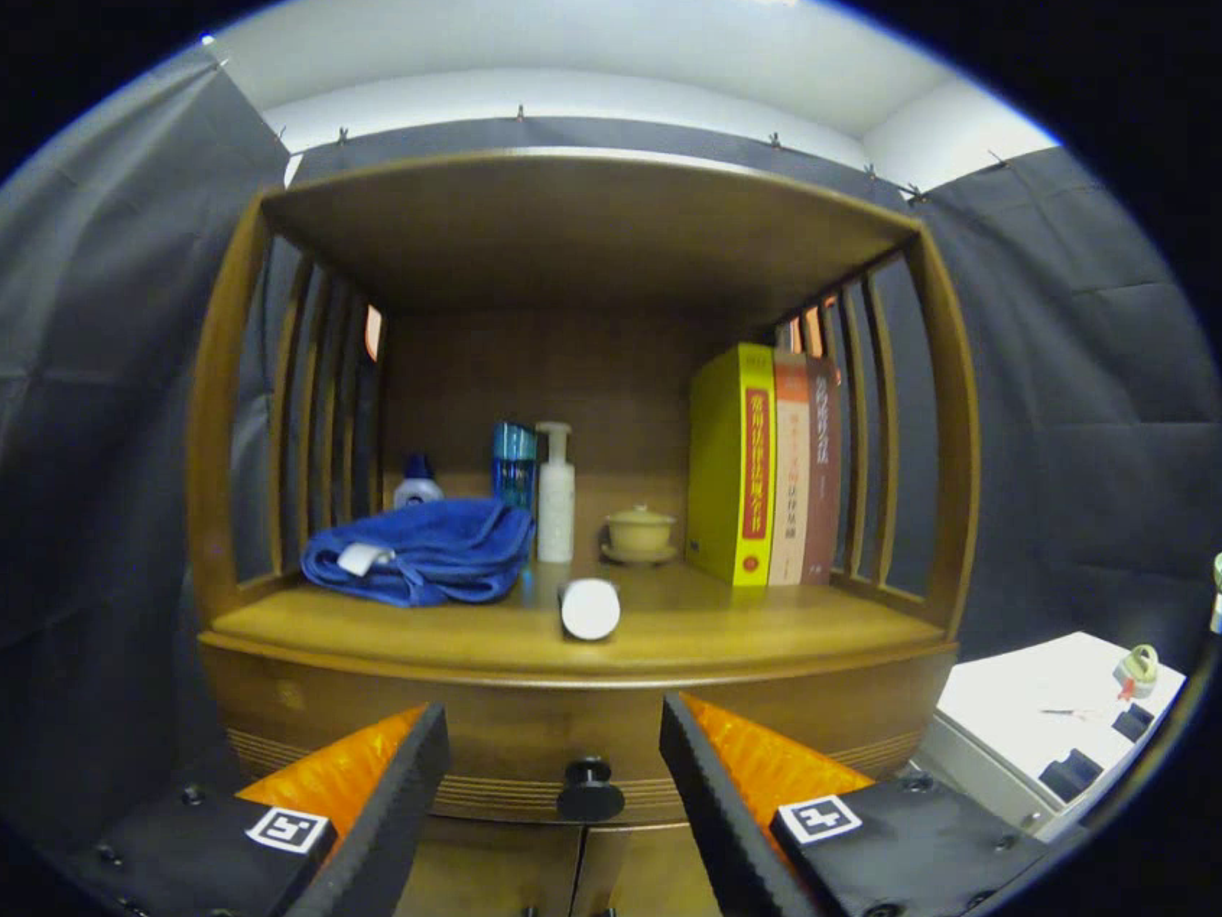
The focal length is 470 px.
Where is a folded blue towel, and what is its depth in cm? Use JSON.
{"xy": [422, 550], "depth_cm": 37.8}
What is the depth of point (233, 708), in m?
0.26
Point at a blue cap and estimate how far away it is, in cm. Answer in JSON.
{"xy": [418, 467], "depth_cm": 58.6}
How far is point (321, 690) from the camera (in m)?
0.25
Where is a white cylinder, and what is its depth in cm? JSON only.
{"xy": [590, 608], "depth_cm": 29.2}
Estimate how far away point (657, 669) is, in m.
0.26
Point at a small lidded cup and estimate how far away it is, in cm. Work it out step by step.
Position in the image: (639, 533)
Opposite edges: (601, 535), (673, 535)
Size in the image = 673 - 601 = 72 px
True size ≈ 8.6 cm
Depth = focal length * true size / size in the image = 470 * 8.6 / 72 = 56.1 cm
